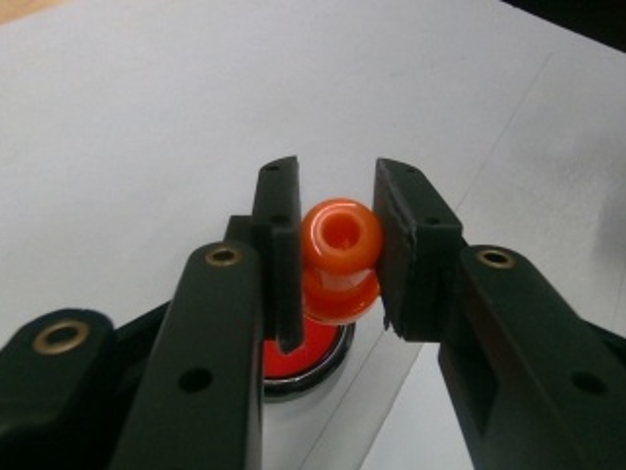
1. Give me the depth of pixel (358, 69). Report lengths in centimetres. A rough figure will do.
30cm
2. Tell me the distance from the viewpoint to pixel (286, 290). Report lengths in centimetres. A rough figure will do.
8cm
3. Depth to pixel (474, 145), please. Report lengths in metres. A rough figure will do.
0.27m
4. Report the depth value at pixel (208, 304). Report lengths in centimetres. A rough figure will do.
6cm
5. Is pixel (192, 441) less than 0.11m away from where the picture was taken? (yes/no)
yes
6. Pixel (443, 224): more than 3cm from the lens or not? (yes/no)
yes
